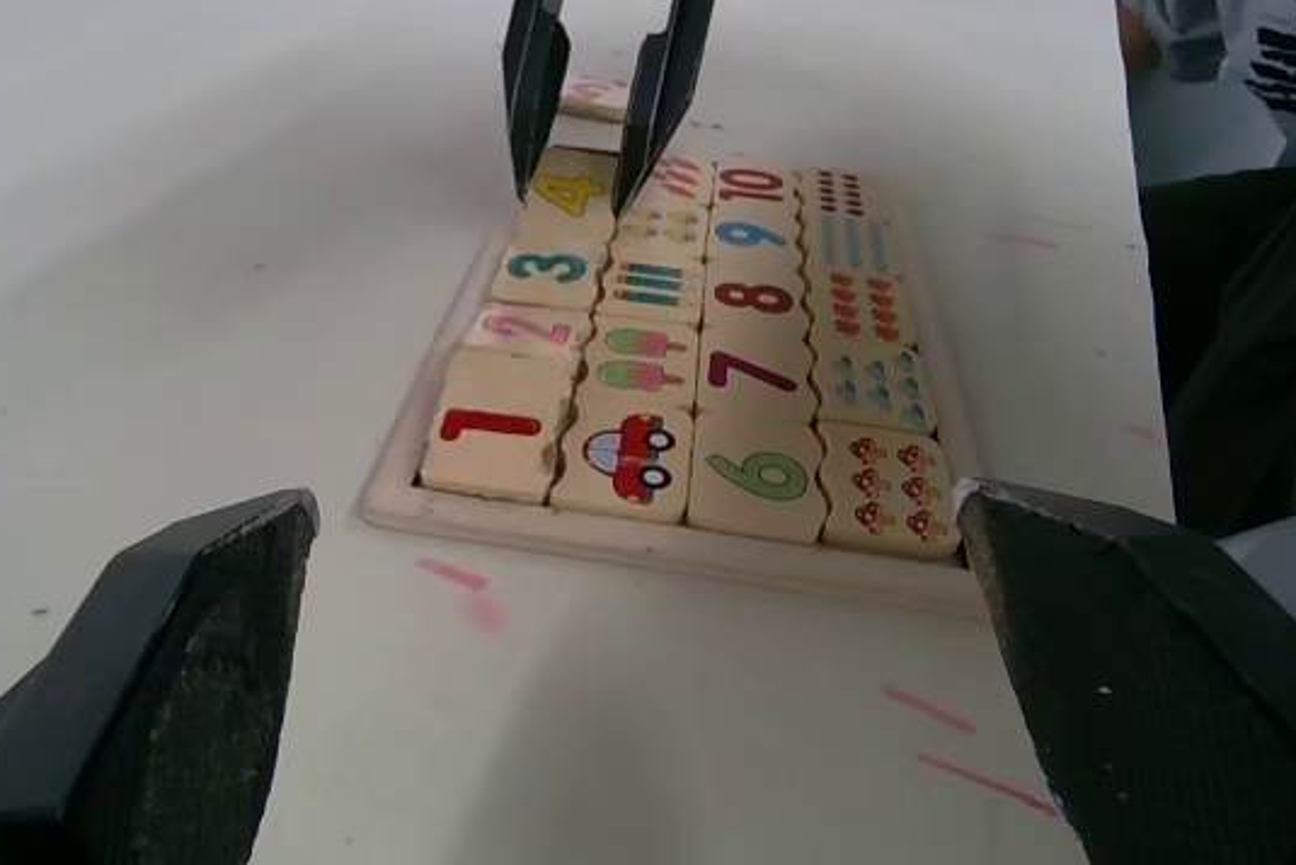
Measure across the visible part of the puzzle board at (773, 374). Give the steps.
True size ≈ 13.2 cm
Opposite edges: (443, 323), (960, 403)
Apparent size = √((960 − 443)² + (403 − 323)²) = 523 px
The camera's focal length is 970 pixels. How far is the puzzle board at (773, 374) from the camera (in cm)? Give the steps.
Distance from the camera = focal length × true size / apparent size = 970 × 13.2 / 523 = 24.5 cm
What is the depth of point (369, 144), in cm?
34.1
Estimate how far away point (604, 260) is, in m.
0.276
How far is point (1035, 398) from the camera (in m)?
0.244
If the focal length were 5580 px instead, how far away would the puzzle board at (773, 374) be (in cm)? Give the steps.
Distance from the camera = focal length × true size / apparent size = 5580 × 13.2 / 523 = 140.8 cm
